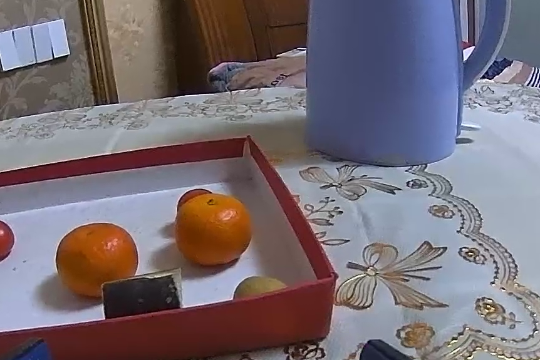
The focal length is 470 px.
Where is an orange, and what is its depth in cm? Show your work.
Position in the image: (213, 230)
Edge pixels: (174, 228), (252, 228)
Apparent size = 252 - 174 = 78 px
Actual size ~ 4.3 cm
Distance = focal length * actual size / apparent size = 470 * 4.3 / 78 = 25.9 cm
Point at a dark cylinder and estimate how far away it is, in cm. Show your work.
Position in the image: (142, 296)
Edge pixels: (102, 300), (181, 288)
Apparent size = sqrt((181 - 102)**2 + (300 - 288)**2) = 80 px
Actual size ~ 3.5 cm
Distance = focal length * actual size / apparent size = 470 * 3.5 / 80 = 20.6 cm
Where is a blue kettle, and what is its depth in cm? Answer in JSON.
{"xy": [388, 39], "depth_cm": 34.0}
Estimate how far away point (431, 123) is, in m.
0.36
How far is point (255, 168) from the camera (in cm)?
34.0
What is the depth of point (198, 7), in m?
1.15
